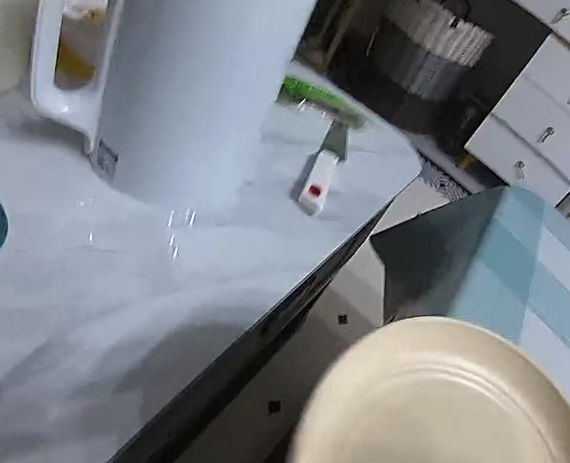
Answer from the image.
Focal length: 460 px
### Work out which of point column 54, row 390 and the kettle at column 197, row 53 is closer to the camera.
Point column 54, row 390

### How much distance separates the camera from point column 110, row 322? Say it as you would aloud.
Two hundred seventy-five millimetres

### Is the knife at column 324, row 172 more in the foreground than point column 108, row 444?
No

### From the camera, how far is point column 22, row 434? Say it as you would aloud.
Two hundred seven millimetres

